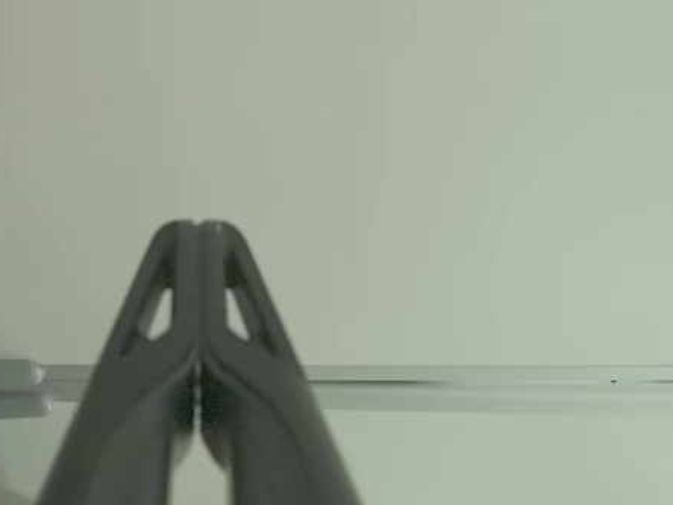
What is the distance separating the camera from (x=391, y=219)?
0.786 metres

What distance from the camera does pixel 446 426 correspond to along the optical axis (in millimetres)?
990

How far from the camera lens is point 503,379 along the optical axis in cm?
95.3

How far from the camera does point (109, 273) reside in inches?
31.63

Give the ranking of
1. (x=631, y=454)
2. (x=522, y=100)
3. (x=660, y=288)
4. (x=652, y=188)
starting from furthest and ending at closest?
(x=631, y=454) > (x=660, y=288) > (x=652, y=188) > (x=522, y=100)

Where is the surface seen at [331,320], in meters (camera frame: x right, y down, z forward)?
(-0.007, 0.077, 0.876)

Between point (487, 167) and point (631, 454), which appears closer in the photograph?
point (487, 167)

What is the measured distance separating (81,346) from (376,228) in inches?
15.08

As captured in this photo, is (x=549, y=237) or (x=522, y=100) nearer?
(x=522, y=100)

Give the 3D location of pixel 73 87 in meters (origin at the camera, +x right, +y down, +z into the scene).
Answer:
(-0.241, -0.154, 0.654)

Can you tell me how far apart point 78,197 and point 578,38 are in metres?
0.487

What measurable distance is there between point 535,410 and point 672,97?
416mm

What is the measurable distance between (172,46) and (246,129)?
0.358 feet

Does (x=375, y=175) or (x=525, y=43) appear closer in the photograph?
(x=525, y=43)

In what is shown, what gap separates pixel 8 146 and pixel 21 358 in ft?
1.032

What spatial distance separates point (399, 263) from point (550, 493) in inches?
17.86

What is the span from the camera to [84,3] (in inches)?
23.80

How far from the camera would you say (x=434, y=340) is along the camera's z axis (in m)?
0.906

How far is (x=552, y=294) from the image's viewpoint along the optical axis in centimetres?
87.3

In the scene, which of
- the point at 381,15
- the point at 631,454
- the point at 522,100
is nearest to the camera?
the point at 381,15

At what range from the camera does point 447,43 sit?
2.185 ft

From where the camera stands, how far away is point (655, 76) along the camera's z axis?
70.4 cm

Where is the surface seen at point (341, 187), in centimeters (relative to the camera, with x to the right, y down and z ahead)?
(0.5, -6.6, 75.5)
